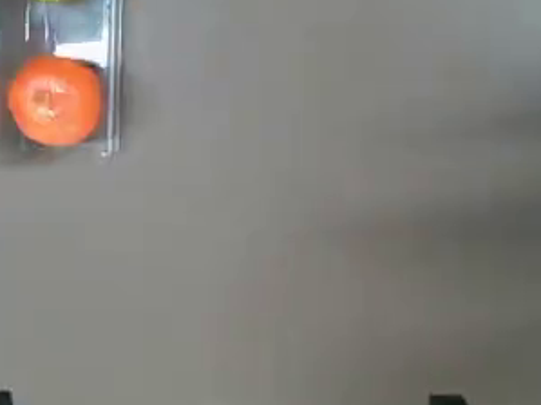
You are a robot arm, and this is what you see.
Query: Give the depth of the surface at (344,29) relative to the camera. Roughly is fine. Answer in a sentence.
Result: It's 0.63 meters away.
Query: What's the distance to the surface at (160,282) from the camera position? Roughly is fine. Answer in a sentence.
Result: The camera is 0.67 meters from the surface at (160,282).
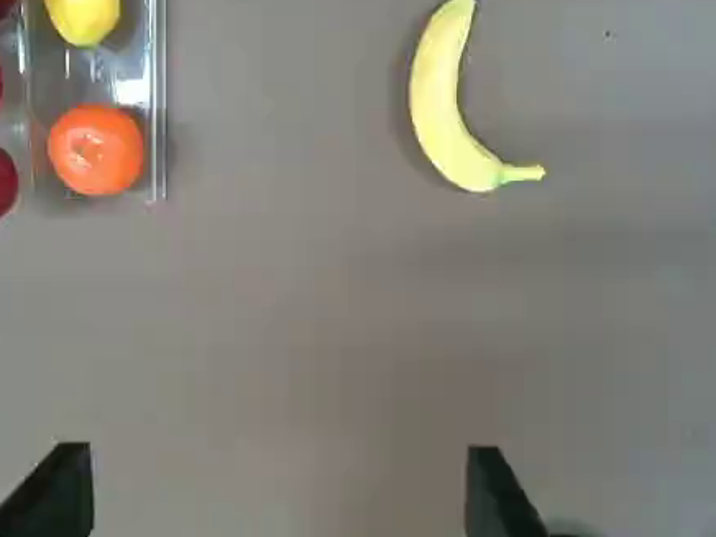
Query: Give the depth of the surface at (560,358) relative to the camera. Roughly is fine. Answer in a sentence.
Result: It's 0.63 meters away.
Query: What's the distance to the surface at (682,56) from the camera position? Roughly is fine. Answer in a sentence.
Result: The camera is 0.56 meters from the surface at (682,56).
